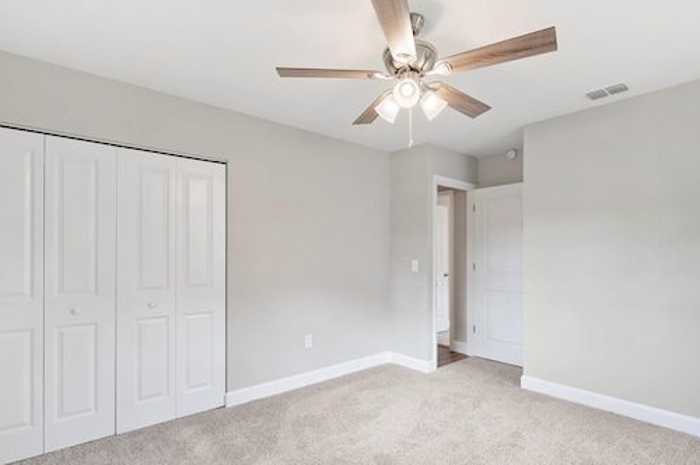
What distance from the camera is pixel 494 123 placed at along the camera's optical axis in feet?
11.6

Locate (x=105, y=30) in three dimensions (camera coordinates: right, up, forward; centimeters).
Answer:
(-128, 106, 217)

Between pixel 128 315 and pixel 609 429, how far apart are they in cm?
345

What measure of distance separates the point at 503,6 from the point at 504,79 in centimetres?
81

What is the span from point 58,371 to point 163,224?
1.13 metres

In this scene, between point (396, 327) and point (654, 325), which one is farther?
point (396, 327)

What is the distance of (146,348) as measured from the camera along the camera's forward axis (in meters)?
2.79

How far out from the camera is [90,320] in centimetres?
258

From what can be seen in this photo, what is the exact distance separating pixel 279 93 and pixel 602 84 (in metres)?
2.25

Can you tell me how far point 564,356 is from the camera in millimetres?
3207

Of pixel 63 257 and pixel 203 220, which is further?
pixel 203 220

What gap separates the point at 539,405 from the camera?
9.96ft

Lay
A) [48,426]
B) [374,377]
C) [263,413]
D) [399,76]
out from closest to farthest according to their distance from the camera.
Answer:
[399,76]
[48,426]
[263,413]
[374,377]

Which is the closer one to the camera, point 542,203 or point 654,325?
point 654,325

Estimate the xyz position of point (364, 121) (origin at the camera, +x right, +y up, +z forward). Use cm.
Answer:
(9, 69, 251)

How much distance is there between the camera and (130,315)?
2.74 metres

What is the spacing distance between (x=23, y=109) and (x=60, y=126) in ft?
0.62

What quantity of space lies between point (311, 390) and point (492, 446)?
1.66 metres

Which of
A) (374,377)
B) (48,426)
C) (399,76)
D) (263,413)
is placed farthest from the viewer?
(374,377)

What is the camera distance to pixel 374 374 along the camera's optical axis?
389 centimetres

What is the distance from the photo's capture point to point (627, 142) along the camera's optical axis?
2.96 m

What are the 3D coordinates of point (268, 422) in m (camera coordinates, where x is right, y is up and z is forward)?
(-0.60, -1.40, 2.81)

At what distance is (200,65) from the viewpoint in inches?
99.7
